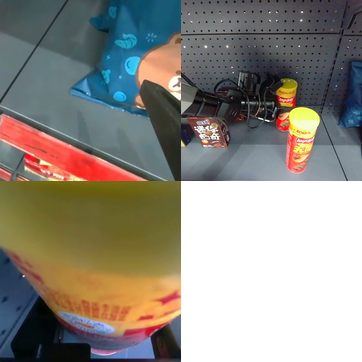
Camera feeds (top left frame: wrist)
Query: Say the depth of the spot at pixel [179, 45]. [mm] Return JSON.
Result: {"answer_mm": 245}
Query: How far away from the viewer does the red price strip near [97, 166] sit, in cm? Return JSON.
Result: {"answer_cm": 27.9}
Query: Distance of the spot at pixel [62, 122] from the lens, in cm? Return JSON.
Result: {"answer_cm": 28.8}
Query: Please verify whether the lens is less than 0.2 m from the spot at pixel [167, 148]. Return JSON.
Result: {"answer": true}
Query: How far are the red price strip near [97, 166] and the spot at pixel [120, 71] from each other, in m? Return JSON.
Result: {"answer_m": 0.118}
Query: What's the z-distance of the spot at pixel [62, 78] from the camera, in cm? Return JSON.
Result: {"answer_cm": 32.6}
